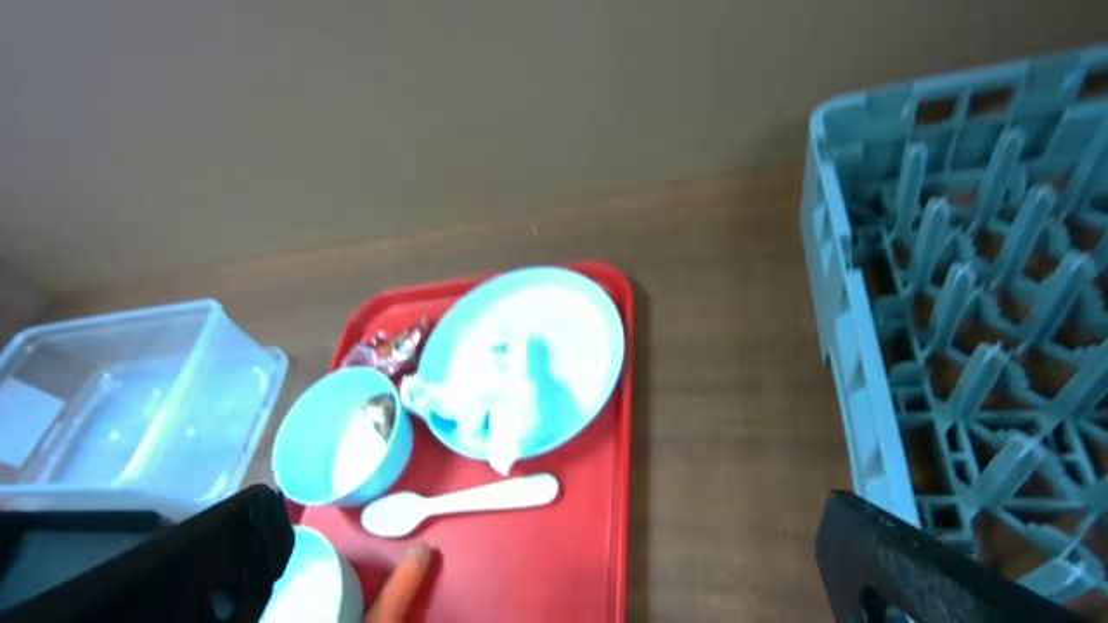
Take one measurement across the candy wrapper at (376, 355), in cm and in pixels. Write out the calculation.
Physical span ≈ 8.3 cm
Edges: (343, 366), (423, 342)
Span in pixels = √((423 - 343)² + (366 - 342)²) = 84 px
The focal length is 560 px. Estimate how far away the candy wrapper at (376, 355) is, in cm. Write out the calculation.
Distance from the camera = focal length · physical span / span in pixels = 560 · 8.3 / 84 = 55.3 cm
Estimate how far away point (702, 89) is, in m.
0.470
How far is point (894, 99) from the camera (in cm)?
40.2
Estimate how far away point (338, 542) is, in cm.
45.0
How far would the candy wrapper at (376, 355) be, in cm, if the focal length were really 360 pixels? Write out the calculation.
Distance from the camera = focal length · physical span / span in pixels = 360 · 8.3 / 84 = 35.6 cm
